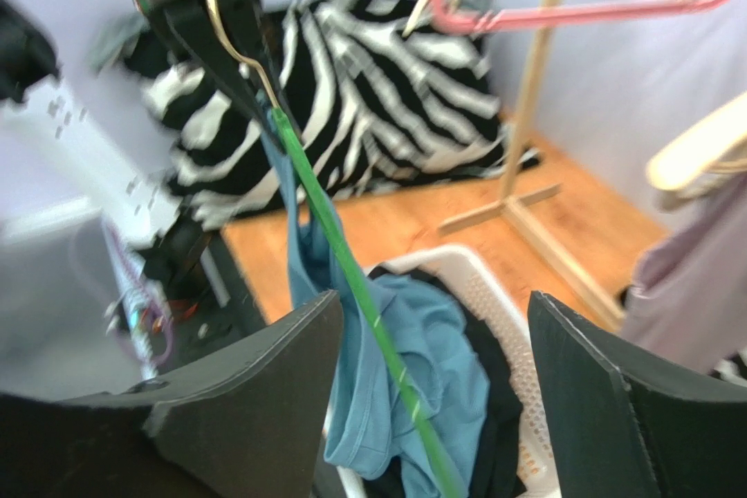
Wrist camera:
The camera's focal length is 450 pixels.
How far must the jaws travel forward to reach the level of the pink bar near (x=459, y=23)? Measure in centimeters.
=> Roughly 41.5 cm.
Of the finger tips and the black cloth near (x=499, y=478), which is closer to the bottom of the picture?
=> The black cloth near (x=499, y=478).
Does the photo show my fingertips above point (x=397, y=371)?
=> Yes.
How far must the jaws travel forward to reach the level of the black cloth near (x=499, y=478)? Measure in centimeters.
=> Roughly 2.5 cm.
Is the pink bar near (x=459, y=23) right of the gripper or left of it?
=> Right.
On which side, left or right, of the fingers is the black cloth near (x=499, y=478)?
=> Right.
